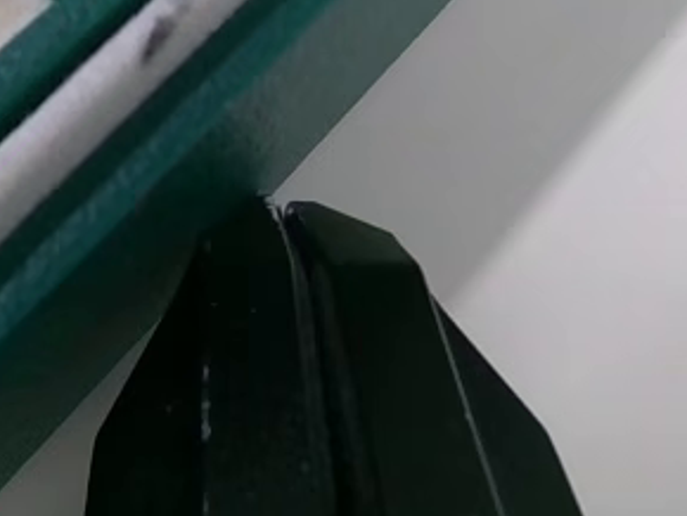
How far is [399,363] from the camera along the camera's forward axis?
2.67 inches

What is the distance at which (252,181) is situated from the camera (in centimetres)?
8.4

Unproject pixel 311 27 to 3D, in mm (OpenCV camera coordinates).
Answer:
(-2, -17, 68)

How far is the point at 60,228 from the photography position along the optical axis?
2.43 inches

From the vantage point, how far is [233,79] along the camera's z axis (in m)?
0.065

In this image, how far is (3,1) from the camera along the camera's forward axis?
0.226ft

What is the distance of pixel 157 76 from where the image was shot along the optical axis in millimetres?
62

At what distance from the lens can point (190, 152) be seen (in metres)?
0.065

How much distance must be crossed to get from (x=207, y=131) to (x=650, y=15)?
83mm

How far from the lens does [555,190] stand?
118 mm

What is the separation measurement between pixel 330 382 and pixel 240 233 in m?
0.017

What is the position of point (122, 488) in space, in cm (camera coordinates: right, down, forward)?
(-1.5, 1.6, 6.3)

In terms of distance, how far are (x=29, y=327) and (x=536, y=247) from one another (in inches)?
2.70

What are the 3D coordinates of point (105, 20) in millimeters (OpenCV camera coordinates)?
(-16, -16, 59)

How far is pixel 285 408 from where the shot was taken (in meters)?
0.064
